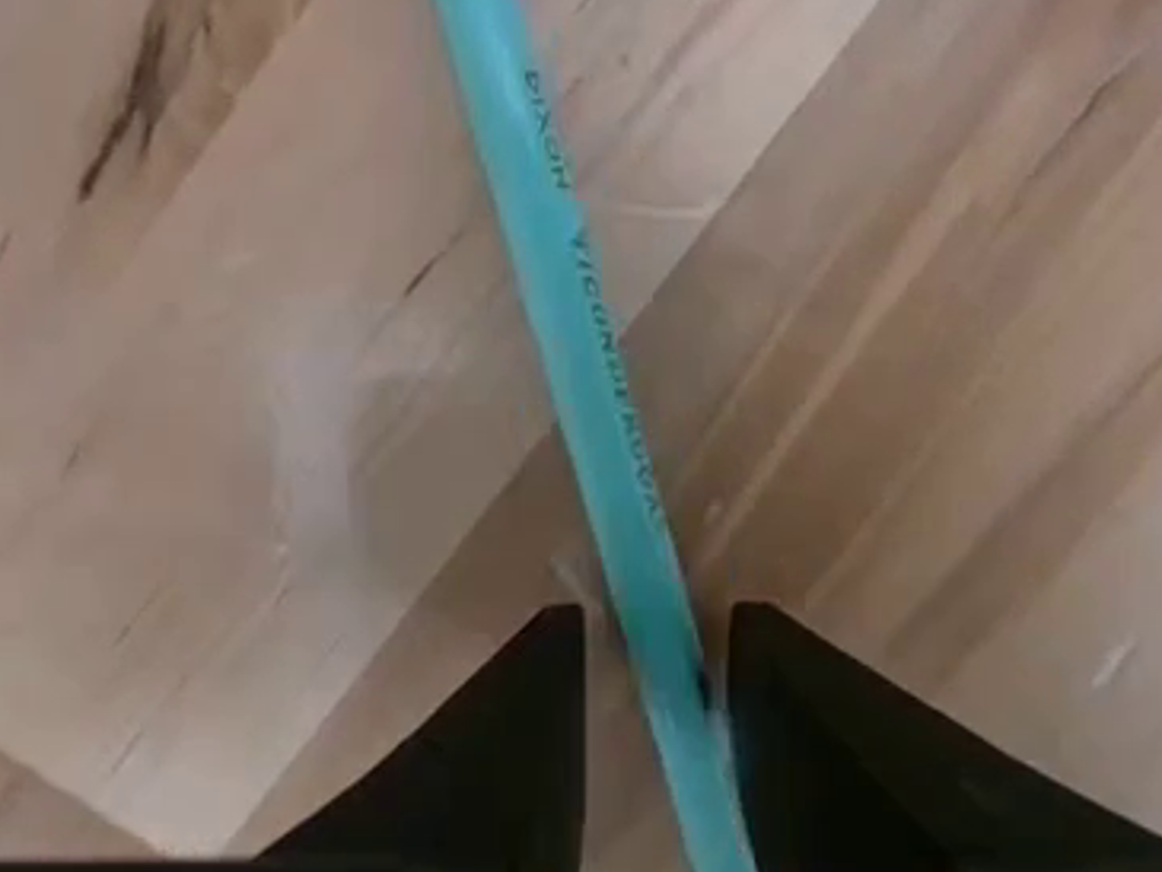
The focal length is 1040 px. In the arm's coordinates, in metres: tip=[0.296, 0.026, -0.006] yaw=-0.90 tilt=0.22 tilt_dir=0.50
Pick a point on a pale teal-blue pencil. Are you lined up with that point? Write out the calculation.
Pale teal-blue pencil: at (504, 90)
Where the gripper would land: (669, 644)
Gap right in the image ~ -0.017 m
Gap up in the image ~ 0.056 m
Image right, in the arm's axes = (cos(yaw), sin(yaw)) = (cos(-0.90), sin(-0.90)) = (0.622, -0.783)
Image up, in the arm's axes = (-sin(yaw), cos(yaw)) = (0.783, 0.622)
Move = gap right * image right + gap up * image up = -0.017 * (0.622, -0.783) + 0.056 * (0.783, 0.622) = (0.033, 0.048) m
Goal = tip + move = (0.296, 0.026) + (0.033, 0.048) = (0.329, 0.074) m
Distance to move = sqrt(0.033**2 + 0.048**2) = 0.058 m
Lined up (within 0.02 m)? 0.058 >= 0.02, so no
